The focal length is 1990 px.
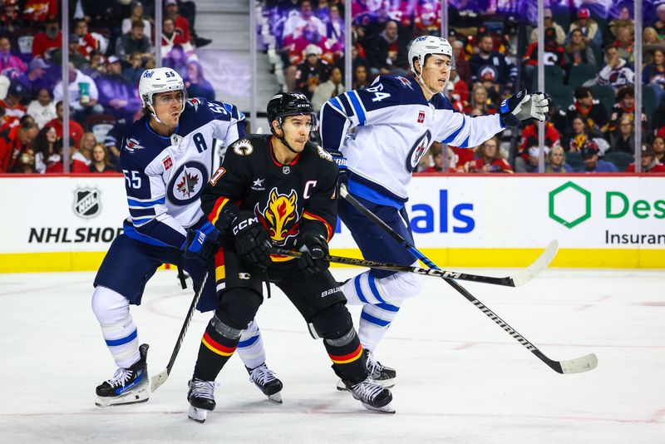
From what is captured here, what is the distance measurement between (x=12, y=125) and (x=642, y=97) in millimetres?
5399

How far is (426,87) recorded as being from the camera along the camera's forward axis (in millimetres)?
8078

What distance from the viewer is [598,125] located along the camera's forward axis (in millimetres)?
17172

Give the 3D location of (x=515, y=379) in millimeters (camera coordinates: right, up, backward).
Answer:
(684, -588, -7414)

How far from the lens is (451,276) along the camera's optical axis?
6937 mm

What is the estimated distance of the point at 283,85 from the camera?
17.9 m

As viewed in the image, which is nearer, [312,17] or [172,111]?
[172,111]

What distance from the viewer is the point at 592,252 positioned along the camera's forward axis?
16578 mm

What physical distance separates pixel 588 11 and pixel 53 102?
4835 mm

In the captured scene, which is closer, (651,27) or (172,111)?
(172,111)

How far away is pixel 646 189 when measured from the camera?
16.4 m

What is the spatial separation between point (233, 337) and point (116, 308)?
0.79 meters

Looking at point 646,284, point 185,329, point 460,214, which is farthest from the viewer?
point 460,214

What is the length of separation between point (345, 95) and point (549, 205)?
29.0 ft

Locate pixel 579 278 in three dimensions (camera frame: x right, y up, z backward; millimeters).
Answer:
(1871, -431, -15023)

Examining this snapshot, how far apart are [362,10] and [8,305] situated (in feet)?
20.9

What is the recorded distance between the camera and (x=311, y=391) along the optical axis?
711 centimetres

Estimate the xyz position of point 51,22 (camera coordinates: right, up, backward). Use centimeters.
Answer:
(-248, 177, -1756)

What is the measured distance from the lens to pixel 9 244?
53.0 feet

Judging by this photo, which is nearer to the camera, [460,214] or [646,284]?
[646,284]

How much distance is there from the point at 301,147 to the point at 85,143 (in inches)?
431

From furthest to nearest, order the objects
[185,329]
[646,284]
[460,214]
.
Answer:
[460,214]
[646,284]
[185,329]

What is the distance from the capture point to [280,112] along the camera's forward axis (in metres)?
6.22
